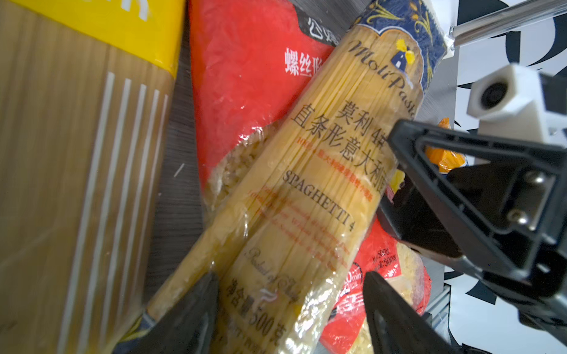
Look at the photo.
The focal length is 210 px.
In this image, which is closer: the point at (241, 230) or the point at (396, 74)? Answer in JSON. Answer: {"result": "point at (241, 230)"}
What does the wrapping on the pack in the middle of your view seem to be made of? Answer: It seems to be made of clear, shiny plastic film.
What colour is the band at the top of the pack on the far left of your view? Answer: The band is yellow.
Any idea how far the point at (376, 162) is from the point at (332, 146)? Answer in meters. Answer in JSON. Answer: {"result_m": 0.027}
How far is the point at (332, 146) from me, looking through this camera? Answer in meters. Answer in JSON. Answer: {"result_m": 0.106}
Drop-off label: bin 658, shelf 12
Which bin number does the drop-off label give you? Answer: Bin 658
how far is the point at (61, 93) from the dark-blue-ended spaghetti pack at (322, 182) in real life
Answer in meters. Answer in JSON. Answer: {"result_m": 0.108}
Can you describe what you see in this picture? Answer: A black gripper is next to a clear pack of spaghetti, with another pasta pack on the left and red food packets behind and below it.
